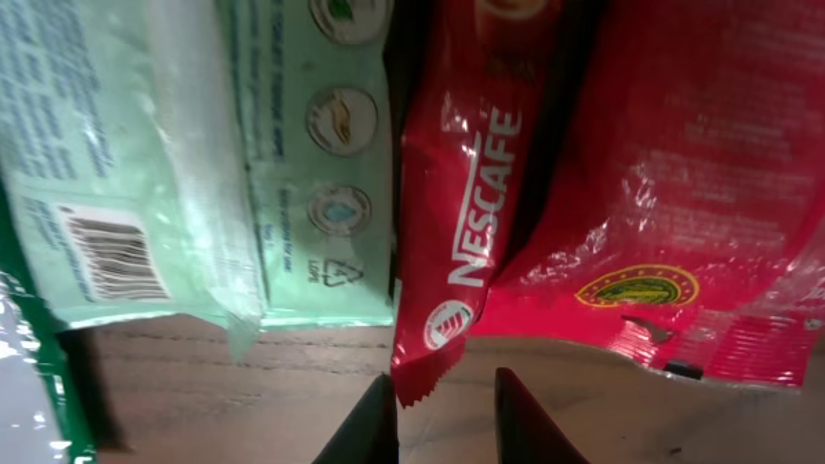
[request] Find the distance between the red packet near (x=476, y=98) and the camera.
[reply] That's 9.1 cm.
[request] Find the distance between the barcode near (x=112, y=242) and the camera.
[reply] That's 9.0 cm.
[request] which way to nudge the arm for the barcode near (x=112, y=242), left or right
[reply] Looks like left.
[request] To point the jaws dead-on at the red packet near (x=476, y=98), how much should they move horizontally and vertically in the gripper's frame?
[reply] The gripper should go 0.9 cm to the right and 6.1 cm up.
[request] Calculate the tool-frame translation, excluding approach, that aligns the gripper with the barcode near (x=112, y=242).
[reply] In gripper coordinates, pointing the fingers straight at the barcode near (x=112, y=242) calls for a shift of 6.5 cm to the left and 3.4 cm up.
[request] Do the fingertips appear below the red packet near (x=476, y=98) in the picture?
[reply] Yes.
